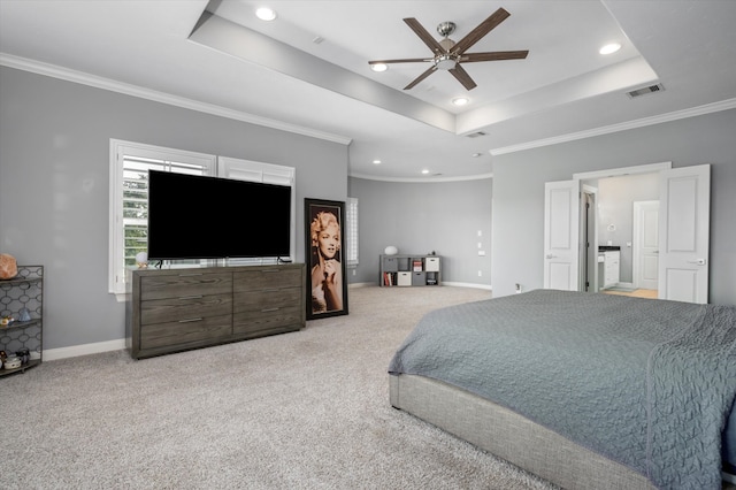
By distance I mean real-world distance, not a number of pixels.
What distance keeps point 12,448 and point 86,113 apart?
9.91ft

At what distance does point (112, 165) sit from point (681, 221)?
645cm

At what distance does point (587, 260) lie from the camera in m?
5.97

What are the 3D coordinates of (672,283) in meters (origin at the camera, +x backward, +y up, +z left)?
(-4.44, -0.47, -3.74)

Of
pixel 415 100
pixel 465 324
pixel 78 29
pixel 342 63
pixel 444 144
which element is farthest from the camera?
pixel 444 144

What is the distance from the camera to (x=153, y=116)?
3.94 m

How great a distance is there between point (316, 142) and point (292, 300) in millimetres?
2356

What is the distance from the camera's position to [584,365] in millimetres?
1533

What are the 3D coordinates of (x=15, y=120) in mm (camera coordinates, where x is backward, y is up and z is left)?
(-3246, 1121, 3166)

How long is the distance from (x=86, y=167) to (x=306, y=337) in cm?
284

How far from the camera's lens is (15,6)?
2.56 m

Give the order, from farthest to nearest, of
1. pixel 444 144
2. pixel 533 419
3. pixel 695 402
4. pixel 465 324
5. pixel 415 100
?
pixel 444 144, pixel 415 100, pixel 465 324, pixel 533 419, pixel 695 402

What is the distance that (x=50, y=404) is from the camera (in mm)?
2475

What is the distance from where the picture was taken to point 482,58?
2906mm

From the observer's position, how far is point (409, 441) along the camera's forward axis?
6.57 ft

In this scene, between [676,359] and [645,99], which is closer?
[676,359]

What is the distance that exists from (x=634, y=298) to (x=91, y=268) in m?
4.94

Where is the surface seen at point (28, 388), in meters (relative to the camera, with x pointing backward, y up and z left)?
(-2.74, -1.09, 2.58)

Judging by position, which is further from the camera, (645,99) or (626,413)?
(645,99)

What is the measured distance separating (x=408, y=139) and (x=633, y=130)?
9.87 ft

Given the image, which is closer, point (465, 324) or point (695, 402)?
point (695, 402)

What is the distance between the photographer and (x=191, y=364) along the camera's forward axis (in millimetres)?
3293

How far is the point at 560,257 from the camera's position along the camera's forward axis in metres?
5.43
